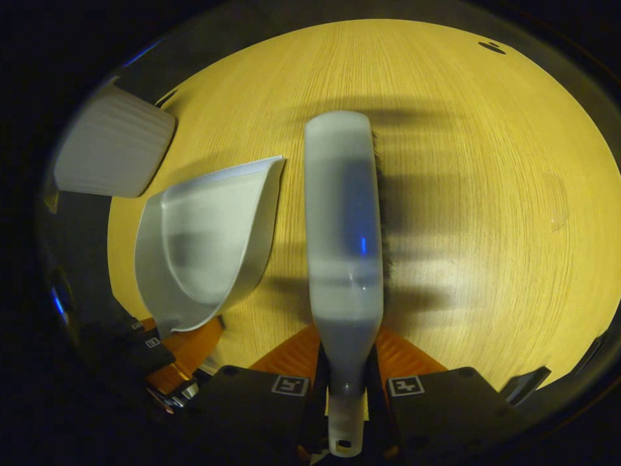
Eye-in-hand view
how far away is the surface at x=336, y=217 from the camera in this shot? 9.7cm
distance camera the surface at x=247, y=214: 17.0cm
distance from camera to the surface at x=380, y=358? 8.4cm
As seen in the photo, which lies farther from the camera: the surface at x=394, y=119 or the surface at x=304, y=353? the surface at x=394, y=119
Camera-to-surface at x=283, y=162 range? 15.9cm
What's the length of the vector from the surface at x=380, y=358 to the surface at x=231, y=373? 7.4cm
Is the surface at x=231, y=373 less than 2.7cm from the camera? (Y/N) N
